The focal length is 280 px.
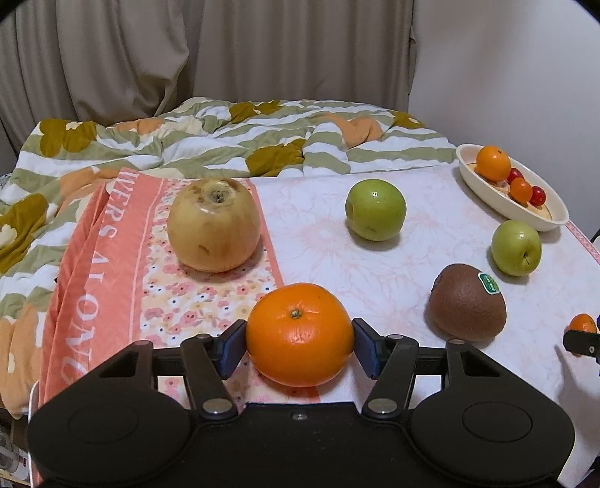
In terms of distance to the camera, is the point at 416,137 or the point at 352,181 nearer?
the point at 352,181

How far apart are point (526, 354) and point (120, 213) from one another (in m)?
0.408

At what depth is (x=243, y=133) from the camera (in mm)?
828

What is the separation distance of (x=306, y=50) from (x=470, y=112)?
31.45 inches

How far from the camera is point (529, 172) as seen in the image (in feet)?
1.120

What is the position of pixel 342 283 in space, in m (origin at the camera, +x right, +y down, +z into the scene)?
(0.032, 0.016, 0.208)

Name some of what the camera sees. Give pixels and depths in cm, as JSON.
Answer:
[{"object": "plain white wall", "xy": [506, 75], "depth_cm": 64.1}]

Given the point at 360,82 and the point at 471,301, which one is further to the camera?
the point at 360,82

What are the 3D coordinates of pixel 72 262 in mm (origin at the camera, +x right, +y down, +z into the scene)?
(-194, 0, 180)

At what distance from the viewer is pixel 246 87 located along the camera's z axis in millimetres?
1160

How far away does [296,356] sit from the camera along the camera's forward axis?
0.122 metres

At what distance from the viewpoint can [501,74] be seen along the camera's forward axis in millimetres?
660

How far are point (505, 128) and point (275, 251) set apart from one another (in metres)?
1.071

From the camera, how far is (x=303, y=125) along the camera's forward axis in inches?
33.58

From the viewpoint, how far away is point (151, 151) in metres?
0.710

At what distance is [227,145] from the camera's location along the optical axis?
2.374 feet

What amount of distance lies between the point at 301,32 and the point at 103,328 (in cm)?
138.1

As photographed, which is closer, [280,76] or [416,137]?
[416,137]
